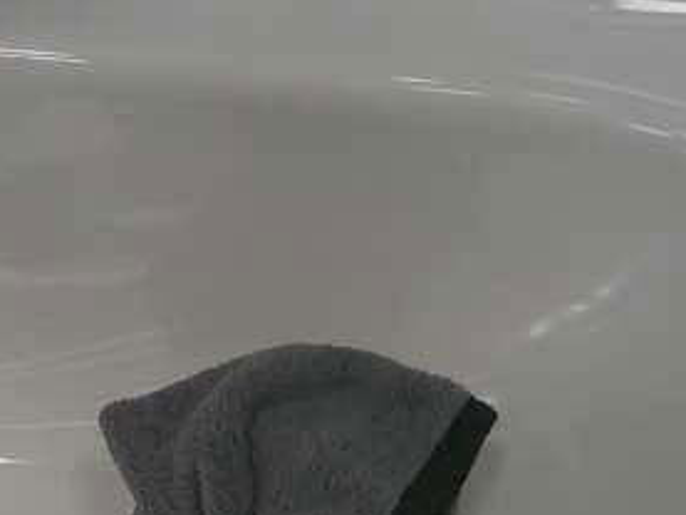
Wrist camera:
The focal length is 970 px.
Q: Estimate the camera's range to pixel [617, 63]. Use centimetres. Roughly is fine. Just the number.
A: 27
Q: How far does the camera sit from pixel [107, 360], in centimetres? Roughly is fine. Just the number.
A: 28
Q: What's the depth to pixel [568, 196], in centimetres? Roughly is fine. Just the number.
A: 26
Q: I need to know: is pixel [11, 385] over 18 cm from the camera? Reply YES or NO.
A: YES
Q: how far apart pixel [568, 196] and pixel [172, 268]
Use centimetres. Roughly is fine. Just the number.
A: 11
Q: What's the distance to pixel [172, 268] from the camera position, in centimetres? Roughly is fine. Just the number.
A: 27
